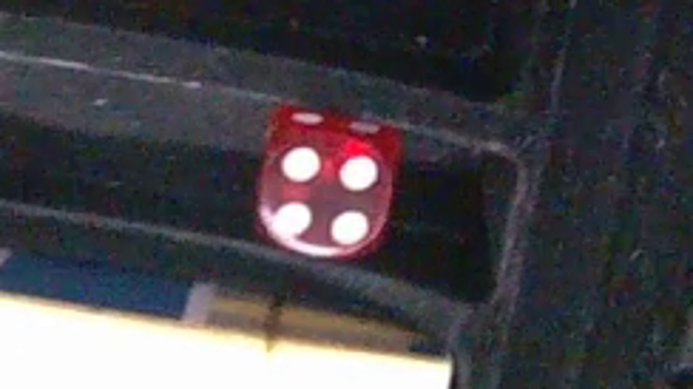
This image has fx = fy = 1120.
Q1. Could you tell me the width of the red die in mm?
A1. around 16 millimetres

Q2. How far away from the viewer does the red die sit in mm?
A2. around 136 millimetres

